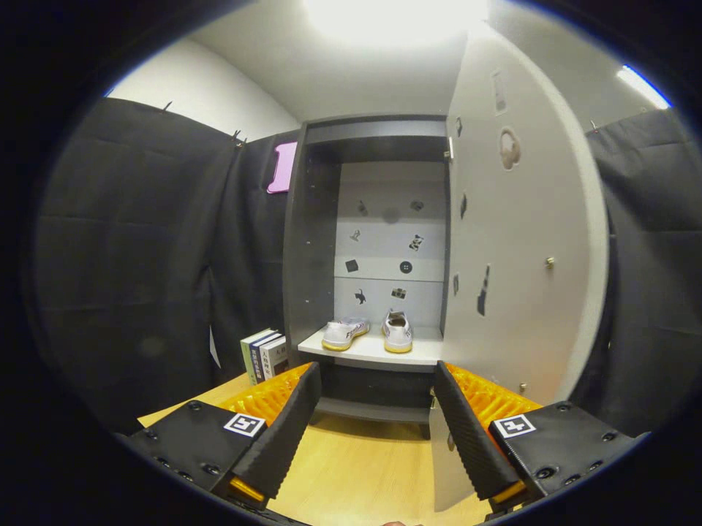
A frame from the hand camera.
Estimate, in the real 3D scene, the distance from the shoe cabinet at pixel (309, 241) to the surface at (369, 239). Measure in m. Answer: 0.23 m.
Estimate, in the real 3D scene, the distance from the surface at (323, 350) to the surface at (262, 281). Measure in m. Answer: 0.60 m.
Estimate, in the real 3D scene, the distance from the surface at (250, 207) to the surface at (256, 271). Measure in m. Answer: 0.34 m.
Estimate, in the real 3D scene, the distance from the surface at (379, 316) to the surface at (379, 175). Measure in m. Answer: 0.54 m.
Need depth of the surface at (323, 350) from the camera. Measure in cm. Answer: 50 cm.
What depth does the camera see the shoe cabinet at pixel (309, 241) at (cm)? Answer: 61 cm.
